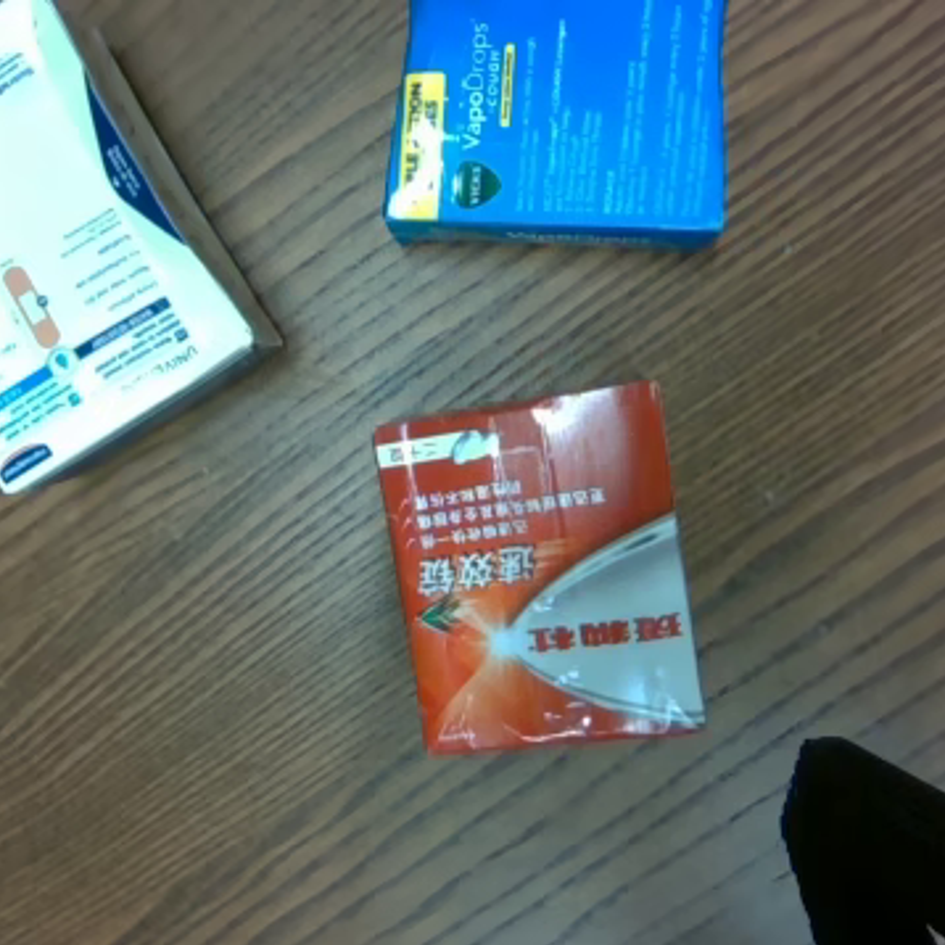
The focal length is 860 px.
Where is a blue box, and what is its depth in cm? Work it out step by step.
Pixel: (560, 141)
Edges: (397, 124), (721, 124)
Span in pixels = 721 − 397 = 324 px
Real span ≈ 7.6 cm
Depth = focal length × real span / span in pixels = 860 × 7.6 / 324 = 20.2 cm
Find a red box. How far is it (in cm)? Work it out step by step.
Pixel: (523, 487)
Edges: (514, 404), (564, 741)
Span in pixels = √((564 − 514)² + (741 − 404)²) = 341 px
Real span ≈ 8.6 cm
Depth = focal length × real span / span in pixels = 860 × 8.6 / 341 = 21.7 cm
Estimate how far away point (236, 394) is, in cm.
25.4
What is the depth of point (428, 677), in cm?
22.0
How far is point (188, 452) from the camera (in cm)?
25.7
